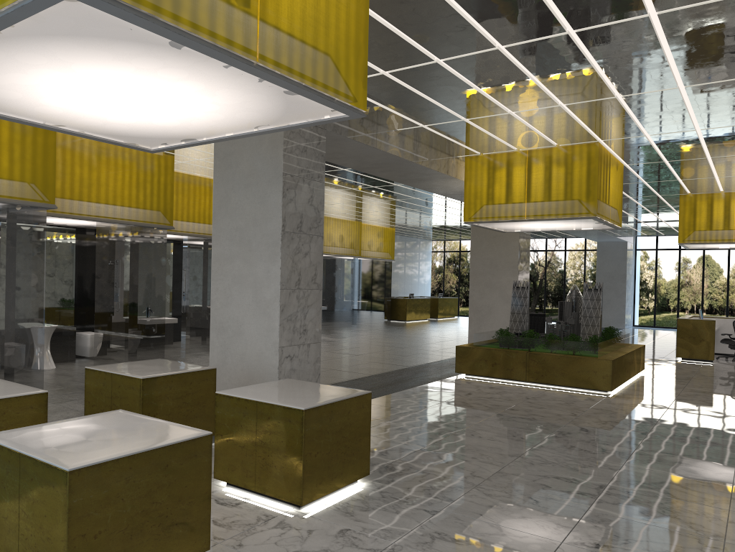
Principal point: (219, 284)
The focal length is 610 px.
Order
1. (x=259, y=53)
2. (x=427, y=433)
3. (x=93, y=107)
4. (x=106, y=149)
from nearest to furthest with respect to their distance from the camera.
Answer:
(x=259, y=53) → (x=93, y=107) → (x=427, y=433) → (x=106, y=149)

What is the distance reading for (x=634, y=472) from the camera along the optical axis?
8423 millimetres

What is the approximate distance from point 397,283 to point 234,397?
39238 millimetres

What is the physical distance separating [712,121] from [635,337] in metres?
23.1

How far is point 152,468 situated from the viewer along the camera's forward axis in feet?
16.2

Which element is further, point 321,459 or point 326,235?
point 326,235

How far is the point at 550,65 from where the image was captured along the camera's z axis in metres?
9.34

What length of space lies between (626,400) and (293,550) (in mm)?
11642

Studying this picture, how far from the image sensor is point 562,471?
8.37m

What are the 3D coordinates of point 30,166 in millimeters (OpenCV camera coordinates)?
(-3696, -2339, 12060)

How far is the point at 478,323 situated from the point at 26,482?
20.1 metres

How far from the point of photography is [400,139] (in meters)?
13.9

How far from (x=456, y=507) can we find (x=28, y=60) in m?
6.33

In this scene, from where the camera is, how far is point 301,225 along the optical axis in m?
11.0

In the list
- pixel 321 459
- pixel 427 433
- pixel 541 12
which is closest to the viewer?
pixel 321 459

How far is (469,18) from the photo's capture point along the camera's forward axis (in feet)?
25.9

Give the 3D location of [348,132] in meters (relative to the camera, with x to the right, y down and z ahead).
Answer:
(2.59, -3.03, 12.17)

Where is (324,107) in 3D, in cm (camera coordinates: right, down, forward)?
(99, -166, 573)

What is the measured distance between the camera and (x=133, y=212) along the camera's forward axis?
16.1 m

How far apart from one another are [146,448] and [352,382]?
1127 centimetres

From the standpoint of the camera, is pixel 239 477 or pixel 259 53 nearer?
pixel 259 53

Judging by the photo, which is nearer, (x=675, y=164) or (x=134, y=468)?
(x=134, y=468)

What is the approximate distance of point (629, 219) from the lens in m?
30.2
